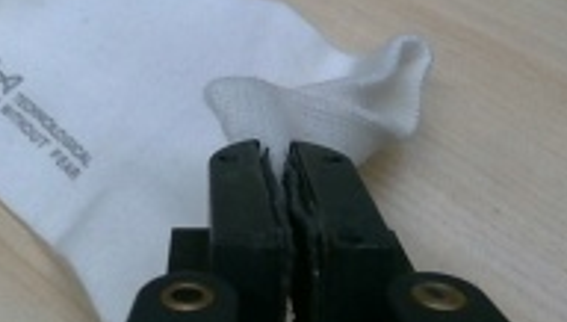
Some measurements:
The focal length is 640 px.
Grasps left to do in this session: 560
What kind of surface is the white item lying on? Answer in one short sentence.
It is lying on a pale surface with a wood grain.
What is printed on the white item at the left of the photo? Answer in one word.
Text
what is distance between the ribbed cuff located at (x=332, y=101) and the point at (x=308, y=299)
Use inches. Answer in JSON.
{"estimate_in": 1.7}
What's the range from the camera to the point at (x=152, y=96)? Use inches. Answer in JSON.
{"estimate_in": 6.1}
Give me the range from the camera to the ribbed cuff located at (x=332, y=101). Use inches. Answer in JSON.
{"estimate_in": 4.5}
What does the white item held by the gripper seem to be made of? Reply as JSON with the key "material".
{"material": "fabric"}
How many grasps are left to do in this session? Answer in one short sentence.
There are 560 grasps left to do.
